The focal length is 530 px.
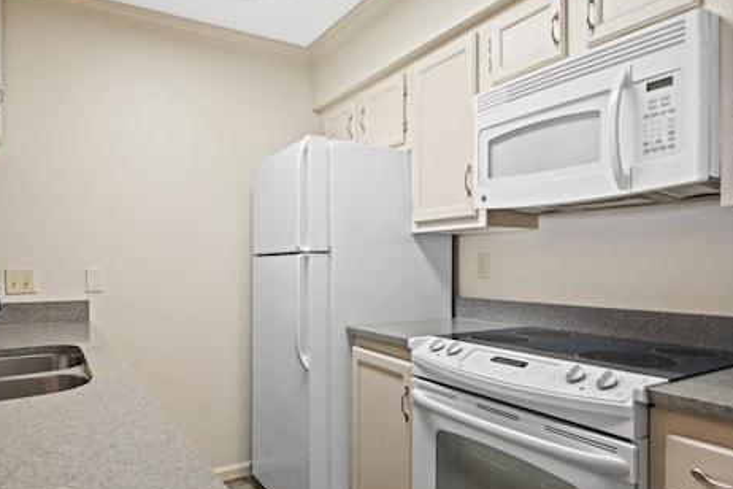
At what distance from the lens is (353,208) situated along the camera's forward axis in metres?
2.22

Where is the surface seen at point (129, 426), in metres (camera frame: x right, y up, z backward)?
(-0.39, -0.30, -0.84)

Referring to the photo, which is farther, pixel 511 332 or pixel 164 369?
pixel 164 369

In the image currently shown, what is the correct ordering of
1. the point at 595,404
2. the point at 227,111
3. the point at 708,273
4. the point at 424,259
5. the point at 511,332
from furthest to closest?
1. the point at 227,111
2. the point at 424,259
3. the point at 511,332
4. the point at 708,273
5. the point at 595,404

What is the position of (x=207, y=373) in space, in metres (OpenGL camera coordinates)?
(-0.84, -0.68, -2.74)

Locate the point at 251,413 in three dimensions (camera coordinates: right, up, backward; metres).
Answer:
(-0.63, -0.93, -2.84)

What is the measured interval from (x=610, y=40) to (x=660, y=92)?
0.31m

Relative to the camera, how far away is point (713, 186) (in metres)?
1.39

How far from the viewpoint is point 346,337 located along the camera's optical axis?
2198mm

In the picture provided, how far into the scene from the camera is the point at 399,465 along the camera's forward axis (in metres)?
1.90

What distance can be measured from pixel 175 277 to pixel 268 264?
21.2 inches

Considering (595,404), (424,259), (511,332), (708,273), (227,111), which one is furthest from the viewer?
(227,111)

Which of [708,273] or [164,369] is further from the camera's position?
[164,369]

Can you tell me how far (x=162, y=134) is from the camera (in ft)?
8.80

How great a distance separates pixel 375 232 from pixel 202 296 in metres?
1.06

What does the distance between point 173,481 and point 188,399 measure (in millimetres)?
2241

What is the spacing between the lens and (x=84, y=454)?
2.35 feet

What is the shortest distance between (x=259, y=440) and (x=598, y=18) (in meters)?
2.33

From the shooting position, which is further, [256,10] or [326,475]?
[256,10]

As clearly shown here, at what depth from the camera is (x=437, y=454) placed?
1.70 meters

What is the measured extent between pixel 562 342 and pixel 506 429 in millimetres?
464

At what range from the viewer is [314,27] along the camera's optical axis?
2.83 meters

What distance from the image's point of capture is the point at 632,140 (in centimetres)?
145
